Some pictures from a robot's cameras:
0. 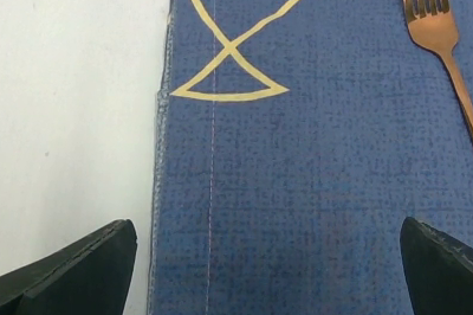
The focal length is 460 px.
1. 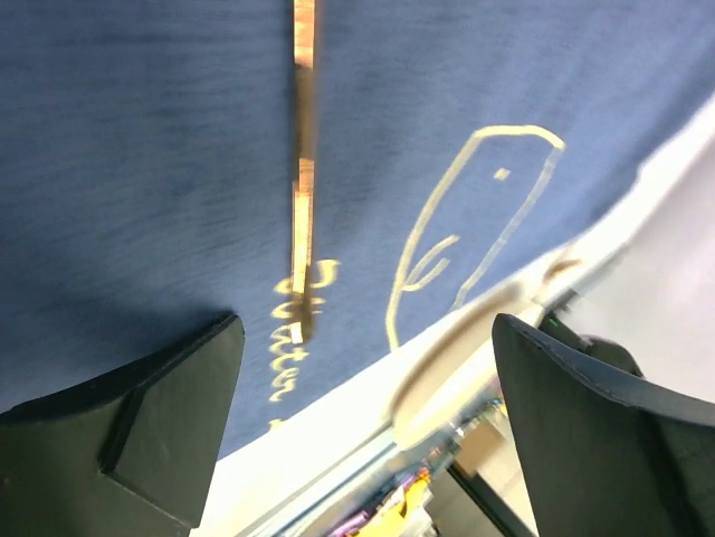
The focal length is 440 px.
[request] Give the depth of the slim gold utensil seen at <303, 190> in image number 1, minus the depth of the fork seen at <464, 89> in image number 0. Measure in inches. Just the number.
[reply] -3.3
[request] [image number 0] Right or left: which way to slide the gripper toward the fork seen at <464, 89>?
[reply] right
